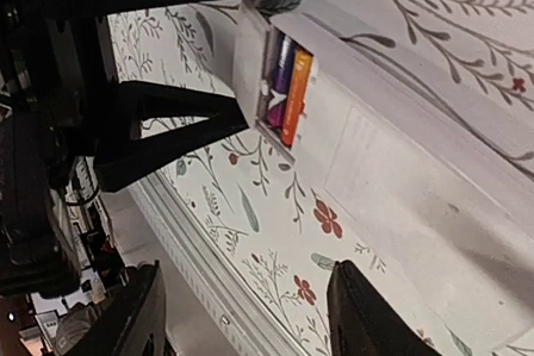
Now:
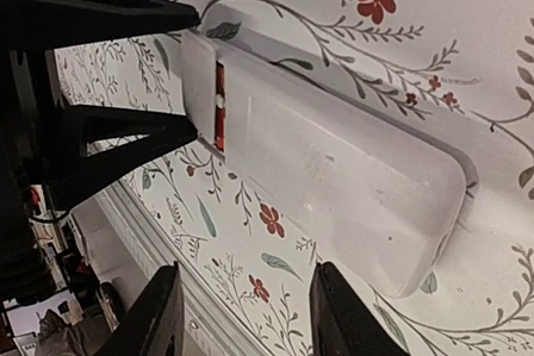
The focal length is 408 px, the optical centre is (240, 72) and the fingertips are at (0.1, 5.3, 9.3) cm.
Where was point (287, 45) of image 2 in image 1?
[364, 19]
